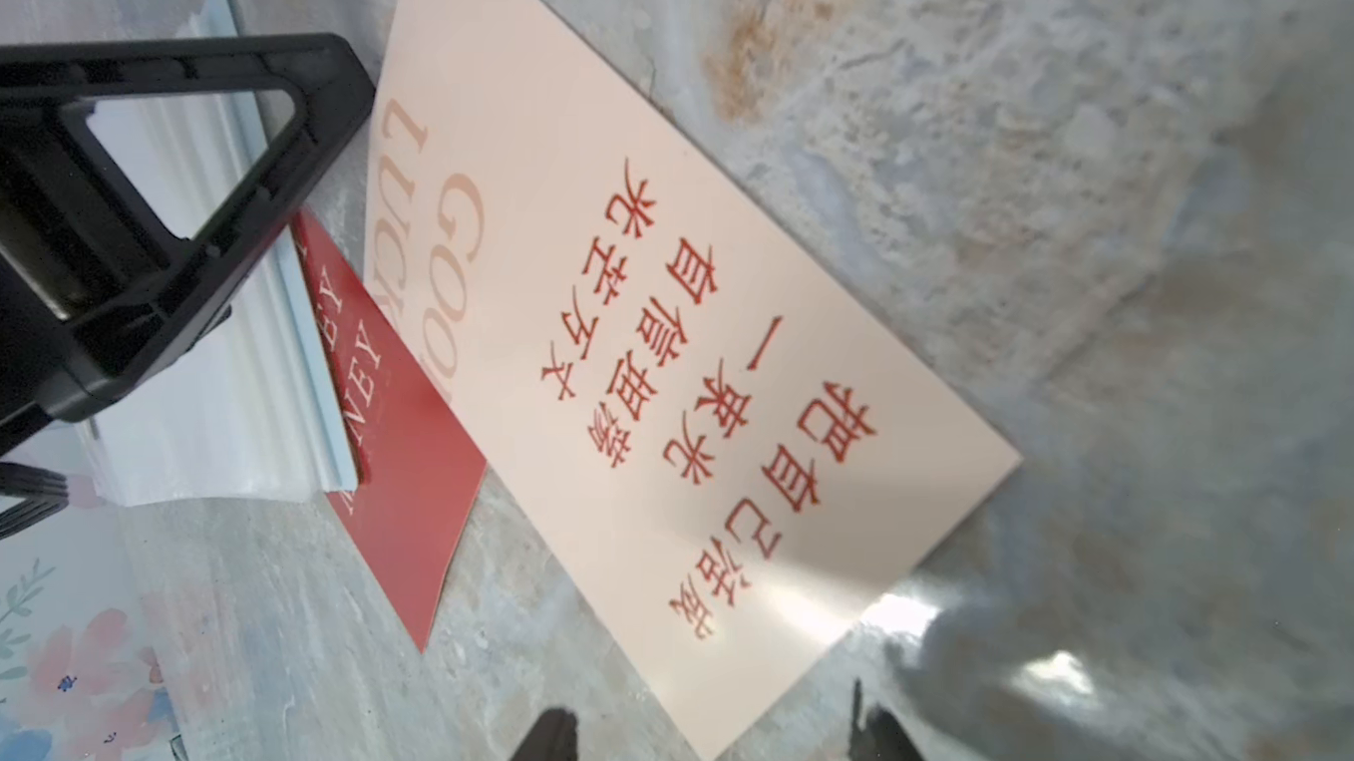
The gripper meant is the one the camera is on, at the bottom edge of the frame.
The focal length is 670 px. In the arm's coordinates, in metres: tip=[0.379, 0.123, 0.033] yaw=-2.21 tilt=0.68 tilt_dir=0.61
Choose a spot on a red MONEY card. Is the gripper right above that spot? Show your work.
Red MONEY card: pixel (422, 465)
Where the gripper would land: (817, 656)
Offset right in the picture ~ -0.126 m
Offset up in the picture ~ 0.000 m
Picture right, in the arm's axes = (cos(yaw), sin(yaw)) = (cos(-2.21), sin(-2.21)) = (-0.597, -0.803)
Picture up, in the arm's axes = (-sin(yaw), cos(yaw)) = (0.803, -0.597)
Move = offset right * picture right + offset up * picture up = -0.126 * (-0.597, -0.803) + 0.000 * (0.803, -0.597) = (0.075, 0.101) m
New position = tip + move = (0.379, 0.123) + (0.075, 0.101) = (0.454, 0.224) m
Length of the move = sqrt(0.075**2 + 0.101**2) = 0.126 m
Lined up (within 0.02 m)? 0.126 >= 0.02, so no
